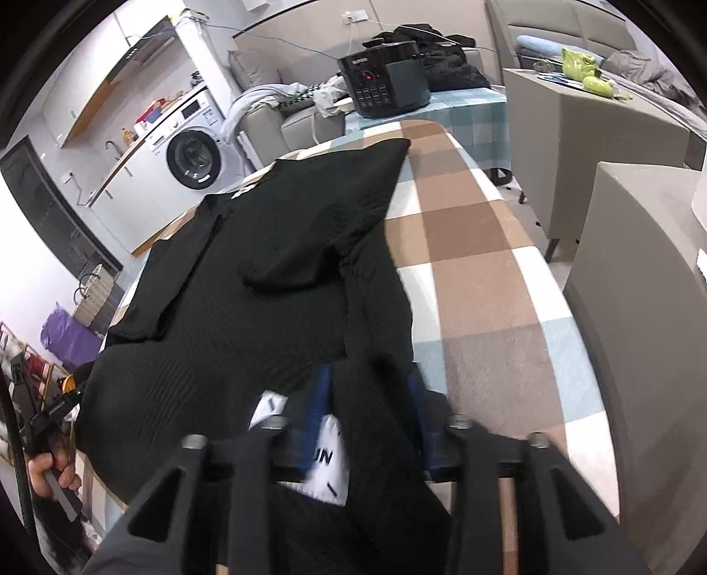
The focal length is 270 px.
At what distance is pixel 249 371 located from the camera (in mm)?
180

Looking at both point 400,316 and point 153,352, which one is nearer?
point 400,316

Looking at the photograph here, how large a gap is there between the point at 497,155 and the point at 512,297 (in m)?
0.97

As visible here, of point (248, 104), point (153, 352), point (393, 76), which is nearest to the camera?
point (153, 352)

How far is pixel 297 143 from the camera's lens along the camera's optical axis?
137.5 cm

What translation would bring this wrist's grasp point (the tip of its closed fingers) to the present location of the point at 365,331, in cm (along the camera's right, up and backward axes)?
(-0.1, 2.1, -3.6)

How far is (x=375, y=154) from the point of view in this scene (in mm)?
304

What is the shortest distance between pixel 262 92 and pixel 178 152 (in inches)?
34.10

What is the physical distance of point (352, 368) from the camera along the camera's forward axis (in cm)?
14.4

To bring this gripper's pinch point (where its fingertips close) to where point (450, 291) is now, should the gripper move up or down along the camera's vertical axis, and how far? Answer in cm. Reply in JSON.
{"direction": "up", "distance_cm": 4.6}

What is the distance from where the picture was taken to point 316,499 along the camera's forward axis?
109 millimetres

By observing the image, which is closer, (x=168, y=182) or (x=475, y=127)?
(x=475, y=127)

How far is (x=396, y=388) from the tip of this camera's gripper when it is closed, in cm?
1.6

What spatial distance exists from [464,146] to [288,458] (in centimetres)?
104.2

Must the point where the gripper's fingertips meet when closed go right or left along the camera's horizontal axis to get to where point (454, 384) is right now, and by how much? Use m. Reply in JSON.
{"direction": "right", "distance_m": 0.049}

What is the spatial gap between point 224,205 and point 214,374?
0.34 m

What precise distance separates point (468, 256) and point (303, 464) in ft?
0.57

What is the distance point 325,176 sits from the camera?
1.043ft

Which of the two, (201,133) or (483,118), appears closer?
(483,118)

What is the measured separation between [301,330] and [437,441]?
13.6 cm

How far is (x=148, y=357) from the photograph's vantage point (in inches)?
8.88

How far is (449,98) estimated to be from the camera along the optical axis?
0.77 meters

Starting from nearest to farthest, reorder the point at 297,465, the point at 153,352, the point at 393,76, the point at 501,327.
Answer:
the point at 297,465 → the point at 501,327 → the point at 153,352 → the point at 393,76

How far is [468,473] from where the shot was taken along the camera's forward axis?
5.7 cm

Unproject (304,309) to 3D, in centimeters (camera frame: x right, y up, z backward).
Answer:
(-4.6, -0.3, -20.0)

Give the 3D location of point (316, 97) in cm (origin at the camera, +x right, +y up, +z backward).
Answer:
(-27.0, 117.2, -115.9)

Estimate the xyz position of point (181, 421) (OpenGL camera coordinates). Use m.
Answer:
(-0.148, -0.093, -0.165)
